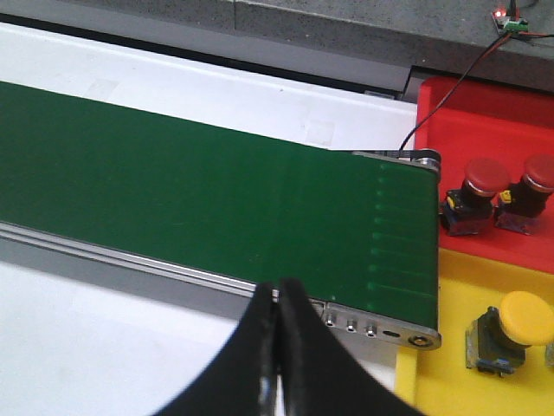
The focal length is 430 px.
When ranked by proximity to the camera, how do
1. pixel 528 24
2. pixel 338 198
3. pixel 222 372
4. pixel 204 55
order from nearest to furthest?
1. pixel 222 372
2. pixel 338 198
3. pixel 528 24
4. pixel 204 55

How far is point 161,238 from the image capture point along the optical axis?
320 mm

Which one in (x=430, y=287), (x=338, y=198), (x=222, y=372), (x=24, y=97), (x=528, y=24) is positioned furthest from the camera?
(x=528, y=24)

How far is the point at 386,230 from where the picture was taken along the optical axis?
334mm

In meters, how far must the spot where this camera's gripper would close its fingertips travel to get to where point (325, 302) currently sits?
0.186

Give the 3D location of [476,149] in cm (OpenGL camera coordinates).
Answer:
(23.2, 5.6, -49.2)

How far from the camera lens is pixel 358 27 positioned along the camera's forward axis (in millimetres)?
480

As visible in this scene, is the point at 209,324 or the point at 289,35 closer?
the point at 209,324

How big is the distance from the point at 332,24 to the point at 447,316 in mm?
330

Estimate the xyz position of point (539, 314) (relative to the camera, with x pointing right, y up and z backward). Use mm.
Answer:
(177, -77, -286)

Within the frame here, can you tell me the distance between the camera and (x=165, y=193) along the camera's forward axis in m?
0.348

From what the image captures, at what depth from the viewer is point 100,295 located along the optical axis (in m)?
0.364

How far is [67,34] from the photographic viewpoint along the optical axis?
61.2cm

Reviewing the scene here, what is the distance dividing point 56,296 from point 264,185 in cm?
19.8

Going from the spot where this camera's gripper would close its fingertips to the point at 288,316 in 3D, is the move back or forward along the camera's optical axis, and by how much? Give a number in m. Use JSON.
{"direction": "back", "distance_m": 0.024}

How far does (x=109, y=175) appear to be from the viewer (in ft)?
1.172

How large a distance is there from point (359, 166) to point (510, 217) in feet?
0.519

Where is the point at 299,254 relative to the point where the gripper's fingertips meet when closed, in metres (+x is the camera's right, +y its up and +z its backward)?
(0.016, -0.010, -0.202)

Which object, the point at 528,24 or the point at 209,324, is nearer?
the point at 209,324

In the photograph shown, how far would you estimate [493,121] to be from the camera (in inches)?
20.56

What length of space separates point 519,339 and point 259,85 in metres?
0.405

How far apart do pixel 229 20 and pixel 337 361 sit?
1.653 feet

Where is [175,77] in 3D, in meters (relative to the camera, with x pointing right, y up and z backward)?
(-0.129, 0.157, -0.557)

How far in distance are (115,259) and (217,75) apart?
324 millimetres

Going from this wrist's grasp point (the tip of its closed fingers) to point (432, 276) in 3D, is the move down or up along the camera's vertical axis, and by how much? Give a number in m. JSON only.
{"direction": "down", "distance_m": 0.025}

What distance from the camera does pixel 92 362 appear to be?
331 mm

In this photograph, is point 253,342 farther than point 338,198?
No
